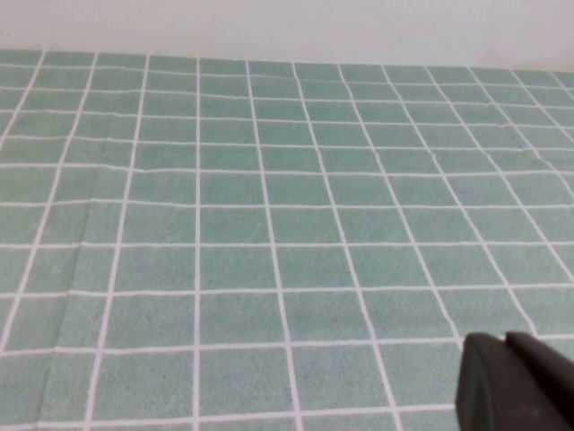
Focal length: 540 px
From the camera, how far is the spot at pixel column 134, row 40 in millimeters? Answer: The spot at pixel column 134, row 40 appears at a camera distance of 531 millimeters.
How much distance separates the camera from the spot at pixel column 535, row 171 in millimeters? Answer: Measured from the camera, the spot at pixel column 535, row 171 is 452 millimeters away.
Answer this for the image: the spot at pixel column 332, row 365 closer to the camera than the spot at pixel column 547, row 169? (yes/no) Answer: Yes.
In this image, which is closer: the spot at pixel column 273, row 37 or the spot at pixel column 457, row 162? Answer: In this photo, of the spot at pixel column 273, row 37 and the spot at pixel column 457, row 162, the one closer to the camera is the spot at pixel column 457, row 162.
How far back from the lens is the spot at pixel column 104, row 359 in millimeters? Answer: The picture puts the spot at pixel column 104, row 359 at a depth of 271 millimeters.
